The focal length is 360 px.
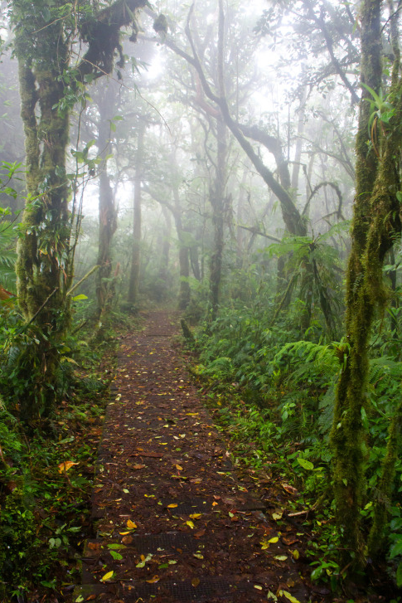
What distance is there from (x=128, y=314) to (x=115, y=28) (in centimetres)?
887

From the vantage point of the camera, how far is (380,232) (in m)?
2.22

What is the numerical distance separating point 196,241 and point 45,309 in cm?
1184

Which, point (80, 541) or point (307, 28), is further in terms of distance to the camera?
point (307, 28)

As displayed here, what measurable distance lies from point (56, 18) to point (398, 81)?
4692mm

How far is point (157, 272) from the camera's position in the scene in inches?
848

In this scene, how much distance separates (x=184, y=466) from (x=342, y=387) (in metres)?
2.13

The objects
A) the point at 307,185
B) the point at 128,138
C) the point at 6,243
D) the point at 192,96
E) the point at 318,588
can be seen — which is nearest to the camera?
the point at 318,588

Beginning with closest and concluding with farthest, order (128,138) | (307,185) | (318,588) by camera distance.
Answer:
(318,588) < (307,185) < (128,138)

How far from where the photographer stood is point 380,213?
2.22 metres

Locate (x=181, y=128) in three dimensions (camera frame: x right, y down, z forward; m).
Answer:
(-1.22, -10.68, 22.43)

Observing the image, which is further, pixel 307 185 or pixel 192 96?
pixel 192 96

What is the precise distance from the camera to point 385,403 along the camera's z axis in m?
3.19

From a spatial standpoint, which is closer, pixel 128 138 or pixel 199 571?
pixel 199 571

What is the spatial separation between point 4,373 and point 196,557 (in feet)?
8.65

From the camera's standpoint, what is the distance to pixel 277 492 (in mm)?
3425

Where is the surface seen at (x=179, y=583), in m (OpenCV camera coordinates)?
(-0.14, 1.86, 2.38)

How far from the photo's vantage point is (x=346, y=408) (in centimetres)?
239

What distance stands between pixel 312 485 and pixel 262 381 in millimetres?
2047

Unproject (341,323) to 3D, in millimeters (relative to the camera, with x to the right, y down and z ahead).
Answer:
(1811, 278, 4648)

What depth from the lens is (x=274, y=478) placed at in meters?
3.66

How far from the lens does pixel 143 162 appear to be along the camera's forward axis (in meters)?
16.9

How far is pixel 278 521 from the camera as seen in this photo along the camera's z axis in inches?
120
